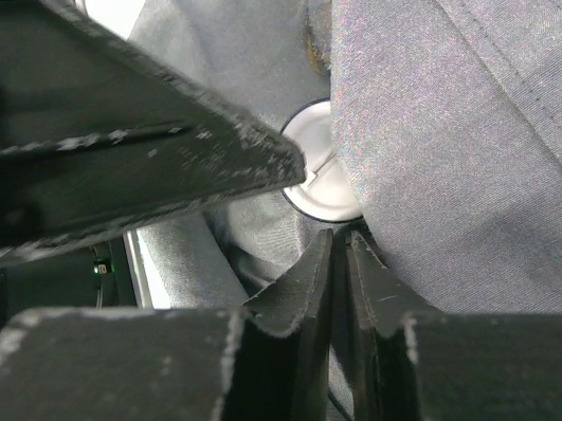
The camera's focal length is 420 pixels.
Question: Does the end effector need a leftward or rightward shift to align with the garment @ <505, 111>?
Answer: right

Question: How far does the TCP still need to travel forward to reach the level of the garment @ <505, 111>? Answer in cm. Just the number.
Answer: 0.9

